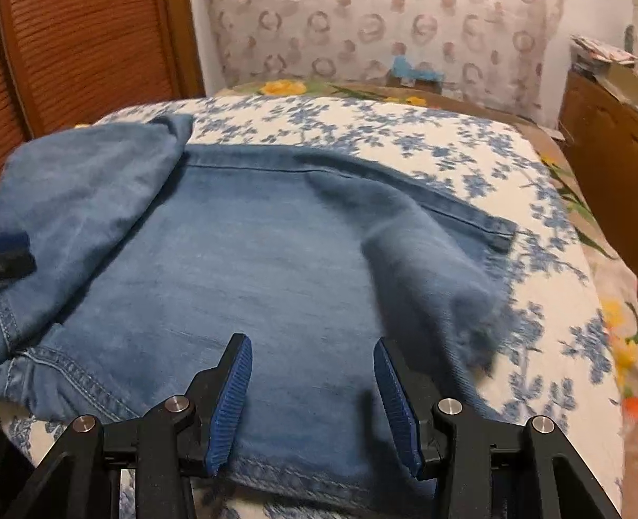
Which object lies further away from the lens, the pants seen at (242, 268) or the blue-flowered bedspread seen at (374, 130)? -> the blue-flowered bedspread
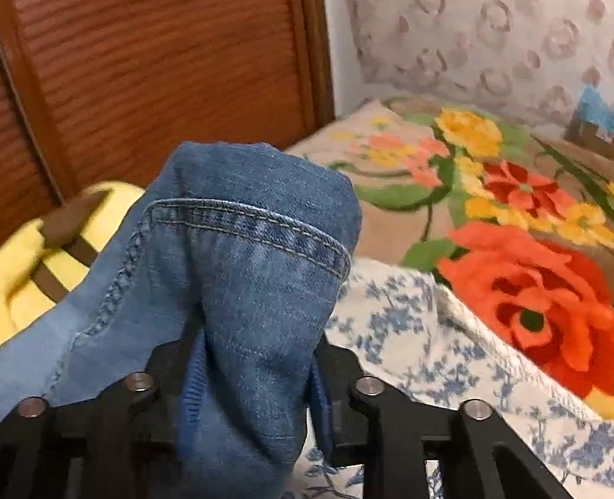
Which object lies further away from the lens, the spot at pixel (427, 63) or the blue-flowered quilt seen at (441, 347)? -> the spot at pixel (427, 63)
